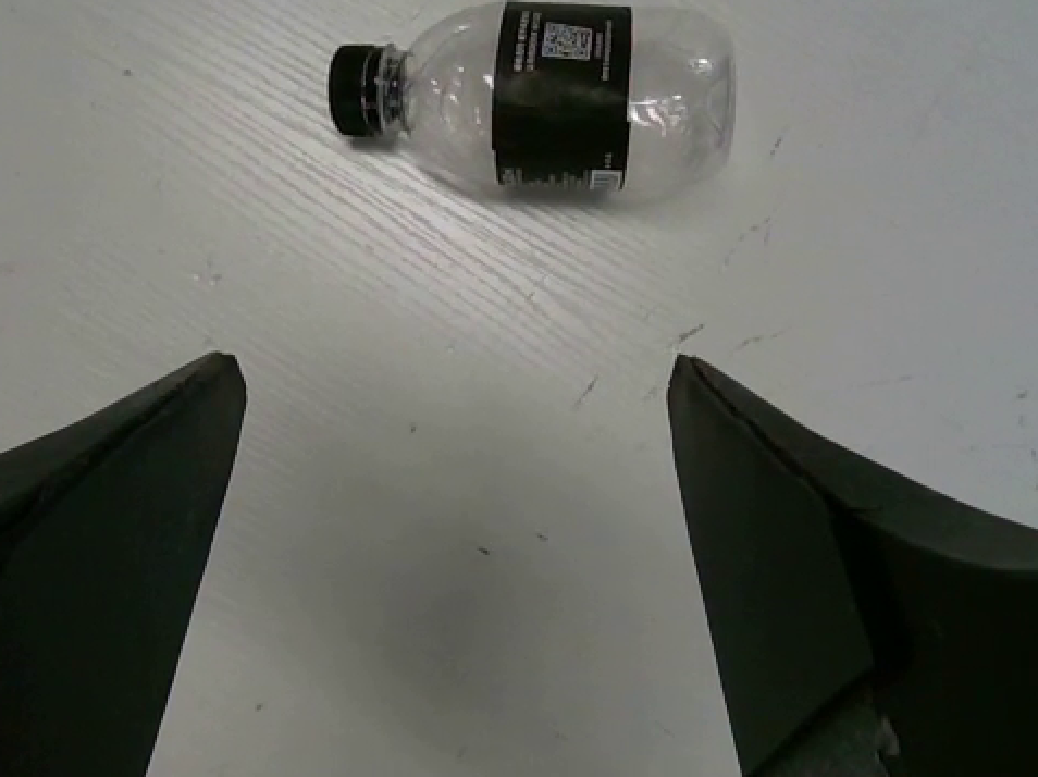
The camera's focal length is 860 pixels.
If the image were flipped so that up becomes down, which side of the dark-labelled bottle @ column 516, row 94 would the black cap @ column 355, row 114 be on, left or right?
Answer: left
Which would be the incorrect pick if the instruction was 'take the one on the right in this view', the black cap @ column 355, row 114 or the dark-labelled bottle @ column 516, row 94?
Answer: the black cap
